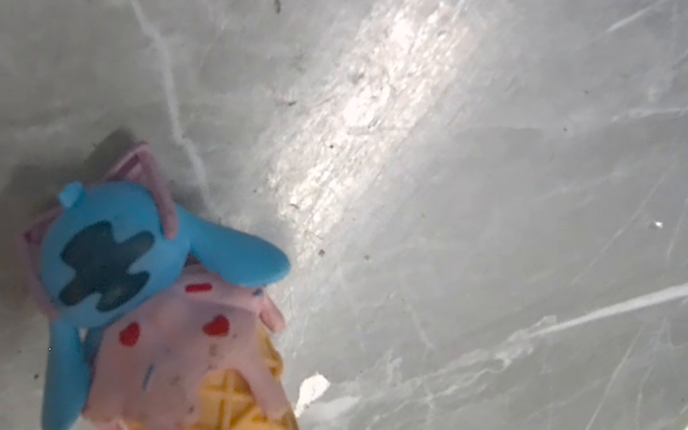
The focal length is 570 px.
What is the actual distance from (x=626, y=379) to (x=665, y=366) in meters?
0.014

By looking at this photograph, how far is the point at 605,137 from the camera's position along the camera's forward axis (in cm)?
15.4

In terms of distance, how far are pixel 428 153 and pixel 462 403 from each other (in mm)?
72

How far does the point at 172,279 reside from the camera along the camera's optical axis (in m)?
0.098

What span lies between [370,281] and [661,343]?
10.4 centimetres

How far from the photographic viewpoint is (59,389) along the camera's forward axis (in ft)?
0.318

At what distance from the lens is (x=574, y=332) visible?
0.575 ft

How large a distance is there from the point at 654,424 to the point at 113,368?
0.182m

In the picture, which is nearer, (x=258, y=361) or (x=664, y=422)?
(x=258, y=361)

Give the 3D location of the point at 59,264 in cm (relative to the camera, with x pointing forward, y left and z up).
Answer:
(9.2, 4.8, -0.8)

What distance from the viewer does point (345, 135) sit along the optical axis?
127 millimetres

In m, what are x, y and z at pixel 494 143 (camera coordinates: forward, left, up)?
(0.142, -0.035, 0.016)

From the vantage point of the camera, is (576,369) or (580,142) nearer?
(580,142)

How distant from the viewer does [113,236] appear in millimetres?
92

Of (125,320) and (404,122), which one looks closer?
(125,320)

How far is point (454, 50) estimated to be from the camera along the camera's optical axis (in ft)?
0.426

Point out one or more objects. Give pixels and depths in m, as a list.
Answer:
- toppled blue cone creature (167,344): 0.094 m

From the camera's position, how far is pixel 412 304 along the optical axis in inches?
5.90
